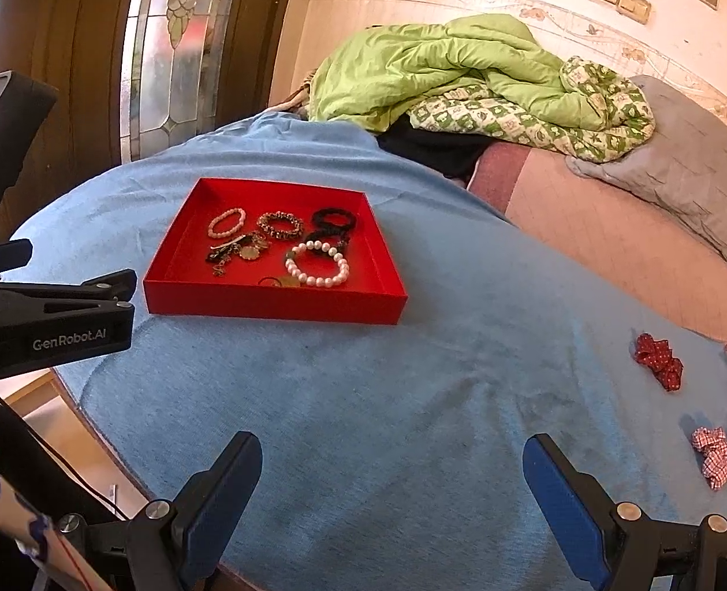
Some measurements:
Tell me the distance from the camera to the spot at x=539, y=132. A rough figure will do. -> ~25 inches
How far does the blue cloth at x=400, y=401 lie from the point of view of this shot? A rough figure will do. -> ~10 inches
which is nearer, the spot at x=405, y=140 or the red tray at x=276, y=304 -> the red tray at x=276, y=304
